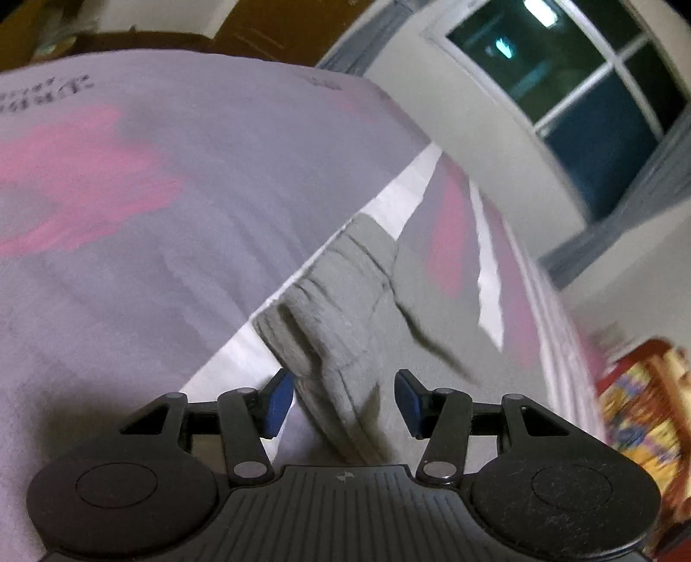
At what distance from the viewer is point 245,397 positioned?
0.311 ft

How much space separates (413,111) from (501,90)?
1.836ft

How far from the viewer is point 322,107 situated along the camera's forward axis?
447mm

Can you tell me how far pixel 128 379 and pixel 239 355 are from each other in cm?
5.9

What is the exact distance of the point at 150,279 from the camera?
0.460 ft

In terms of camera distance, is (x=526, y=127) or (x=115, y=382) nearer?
(x=115, y=382)

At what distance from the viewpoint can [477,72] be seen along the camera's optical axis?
4.653 feet

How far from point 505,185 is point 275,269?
6.313ft

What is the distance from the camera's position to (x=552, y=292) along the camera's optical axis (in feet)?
3.47

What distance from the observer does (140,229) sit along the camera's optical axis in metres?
0.15

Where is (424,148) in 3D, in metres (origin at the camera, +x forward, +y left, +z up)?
(0.825, -0.212, 0.419)

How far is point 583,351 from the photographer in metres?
0.94

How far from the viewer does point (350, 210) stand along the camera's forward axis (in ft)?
1.01

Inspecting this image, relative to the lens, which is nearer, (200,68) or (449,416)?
(449,416)

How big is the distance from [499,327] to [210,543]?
1.415 ft

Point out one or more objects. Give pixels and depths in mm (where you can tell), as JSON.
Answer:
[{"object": "window", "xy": [574, 87]}, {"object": "bed cover", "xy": [130, 216], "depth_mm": 146}, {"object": "grey pants", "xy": [359, 311]}]

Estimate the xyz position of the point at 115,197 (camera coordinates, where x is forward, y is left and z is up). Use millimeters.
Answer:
(143, 134, 57)

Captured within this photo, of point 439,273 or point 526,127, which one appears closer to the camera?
point 439,273
